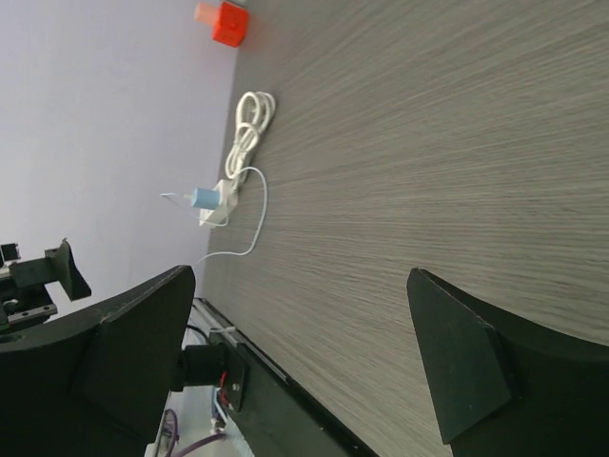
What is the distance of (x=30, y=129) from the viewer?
0.709m

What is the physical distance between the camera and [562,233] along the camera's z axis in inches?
7.31

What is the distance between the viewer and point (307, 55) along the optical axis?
1.610 feet

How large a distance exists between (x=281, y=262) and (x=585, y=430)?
0.432 meters

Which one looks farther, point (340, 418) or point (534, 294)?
point (340, 418)

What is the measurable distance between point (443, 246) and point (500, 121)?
0.085 meters

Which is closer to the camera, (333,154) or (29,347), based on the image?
(29,347)

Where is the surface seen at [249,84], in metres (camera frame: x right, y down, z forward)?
(-0.108, -0.277, 0.715)

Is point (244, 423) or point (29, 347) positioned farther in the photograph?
point (244, 423)

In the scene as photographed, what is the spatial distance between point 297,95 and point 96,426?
0.477 meters

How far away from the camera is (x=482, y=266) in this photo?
0.733 feet

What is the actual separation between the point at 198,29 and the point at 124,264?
0.550m

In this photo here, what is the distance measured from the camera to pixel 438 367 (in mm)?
113

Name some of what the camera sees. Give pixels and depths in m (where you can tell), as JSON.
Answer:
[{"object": "blue plug", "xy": [198, 199], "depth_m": 0.660}, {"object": "small white socket block", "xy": [225, 197], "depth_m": 0.670}, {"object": "coiled white cable", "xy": [252, 125]}]

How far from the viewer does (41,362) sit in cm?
6.5

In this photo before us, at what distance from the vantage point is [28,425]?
6.5cm

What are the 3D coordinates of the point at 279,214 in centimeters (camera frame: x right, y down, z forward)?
(-3.6, -1.8, 50.8)

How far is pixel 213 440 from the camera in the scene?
23.58 inches
